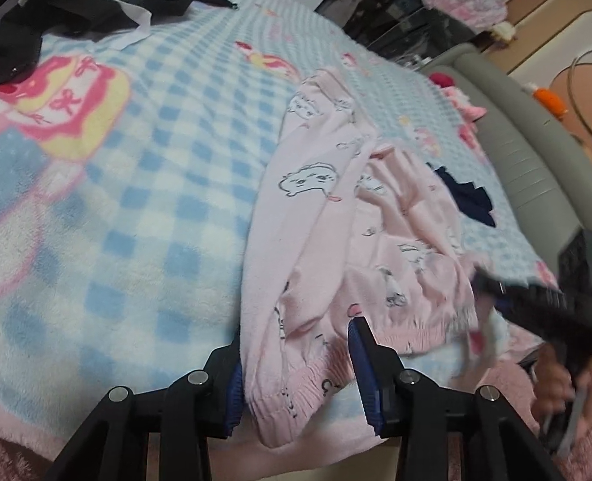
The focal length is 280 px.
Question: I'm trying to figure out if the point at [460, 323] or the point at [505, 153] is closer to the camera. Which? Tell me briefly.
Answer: That's the point at [460, 323].

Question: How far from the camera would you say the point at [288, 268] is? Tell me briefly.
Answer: Somewhere near 12.2 centimeters.

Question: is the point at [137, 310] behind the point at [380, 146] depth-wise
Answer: no

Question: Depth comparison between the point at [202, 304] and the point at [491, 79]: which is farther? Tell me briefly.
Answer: Looks like the point at [491, 79].

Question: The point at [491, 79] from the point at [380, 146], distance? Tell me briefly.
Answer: About 135.1 centimeters.

